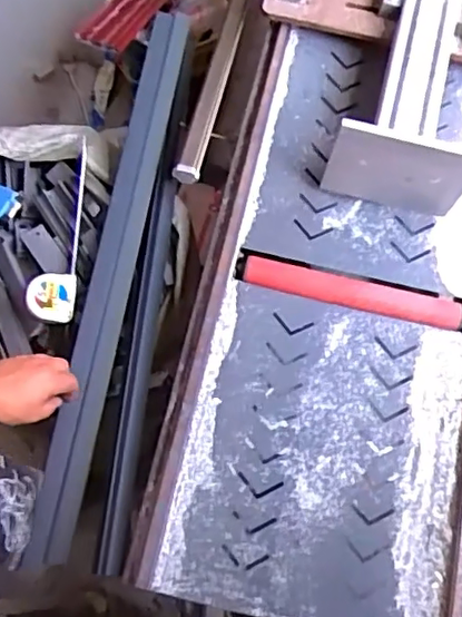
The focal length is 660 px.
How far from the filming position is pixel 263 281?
0.913 meters

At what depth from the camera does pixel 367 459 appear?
2.746 ft

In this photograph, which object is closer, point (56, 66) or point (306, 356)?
point (306, 356)

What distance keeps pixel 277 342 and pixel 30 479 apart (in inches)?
13.95

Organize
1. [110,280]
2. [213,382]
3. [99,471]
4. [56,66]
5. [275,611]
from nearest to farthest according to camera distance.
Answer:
[275,611], [213,382], [110,280], [99,471], [56,66]

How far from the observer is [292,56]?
1017mm

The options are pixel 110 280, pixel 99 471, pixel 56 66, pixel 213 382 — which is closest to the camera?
pixel 213 382

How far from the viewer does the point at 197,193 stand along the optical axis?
5.784ft

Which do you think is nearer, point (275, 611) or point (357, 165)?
point (275, 611)

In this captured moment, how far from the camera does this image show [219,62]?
996 mm

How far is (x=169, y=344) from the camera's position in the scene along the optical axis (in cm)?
95.8

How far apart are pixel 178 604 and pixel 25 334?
2.378 feet

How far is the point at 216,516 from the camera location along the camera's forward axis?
2.625 feet

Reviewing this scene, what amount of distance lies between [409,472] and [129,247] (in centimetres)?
49.4

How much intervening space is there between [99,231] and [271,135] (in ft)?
0.957

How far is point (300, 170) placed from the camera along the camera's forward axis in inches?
38.20

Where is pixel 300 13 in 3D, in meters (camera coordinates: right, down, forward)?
(0.107, -0.456, 1.022)

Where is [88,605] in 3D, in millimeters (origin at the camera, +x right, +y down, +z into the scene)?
(-296, 616, 1367)

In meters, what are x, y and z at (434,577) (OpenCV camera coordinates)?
(0.244, 0.323, 0.792)

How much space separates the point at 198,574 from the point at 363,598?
19.9 cm

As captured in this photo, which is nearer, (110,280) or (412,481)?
(412,481)

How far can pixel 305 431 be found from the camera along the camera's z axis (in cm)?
84.8

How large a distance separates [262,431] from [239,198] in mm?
320
